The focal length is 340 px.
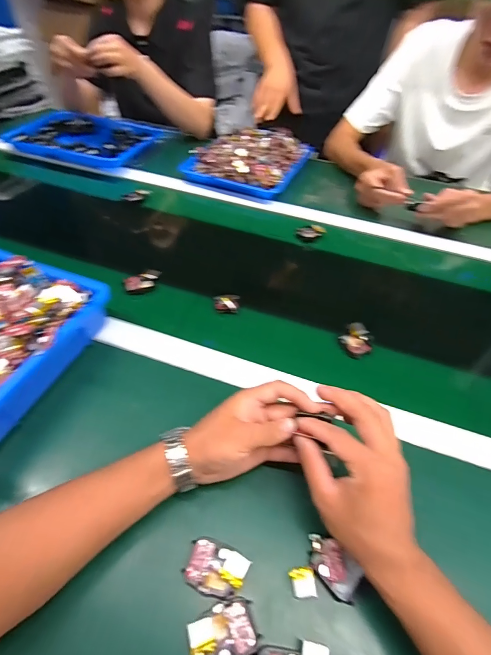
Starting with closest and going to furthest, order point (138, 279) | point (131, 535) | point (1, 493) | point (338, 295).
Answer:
1. point (131, 535)
2. point (1, 493)
3. point (138, 279)
4. point (338, 295)

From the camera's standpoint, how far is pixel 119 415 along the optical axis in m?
0.456

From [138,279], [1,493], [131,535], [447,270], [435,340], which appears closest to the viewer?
[131,535]

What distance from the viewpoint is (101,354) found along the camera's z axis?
0.449 meters

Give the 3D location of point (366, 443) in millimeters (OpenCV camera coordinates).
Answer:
(100, 96, 278)

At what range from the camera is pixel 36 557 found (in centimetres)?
25.8

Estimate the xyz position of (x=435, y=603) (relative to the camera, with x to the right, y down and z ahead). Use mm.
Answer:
(138, 200, 244)

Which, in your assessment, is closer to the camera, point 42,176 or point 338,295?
point 42,176

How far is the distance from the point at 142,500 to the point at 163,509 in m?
0.043

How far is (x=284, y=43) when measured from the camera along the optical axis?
87.9 centimetres

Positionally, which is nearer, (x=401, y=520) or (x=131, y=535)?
(x=401, y=520)

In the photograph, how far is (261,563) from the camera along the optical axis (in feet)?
1.017

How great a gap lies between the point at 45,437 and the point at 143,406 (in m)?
0.121

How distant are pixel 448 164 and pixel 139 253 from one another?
100.9 centimetres

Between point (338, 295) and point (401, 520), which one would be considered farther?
point (338, 295)

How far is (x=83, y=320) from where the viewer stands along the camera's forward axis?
410mm

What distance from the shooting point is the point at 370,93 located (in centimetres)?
83.0

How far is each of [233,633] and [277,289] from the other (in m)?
1.252

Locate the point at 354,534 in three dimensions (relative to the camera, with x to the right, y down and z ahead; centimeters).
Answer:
(8.5, 16.1, 26.2)

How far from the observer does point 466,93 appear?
77.2cm

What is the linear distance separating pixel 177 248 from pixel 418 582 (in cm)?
130.2

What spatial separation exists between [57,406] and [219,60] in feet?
4.909

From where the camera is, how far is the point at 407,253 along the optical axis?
715mm
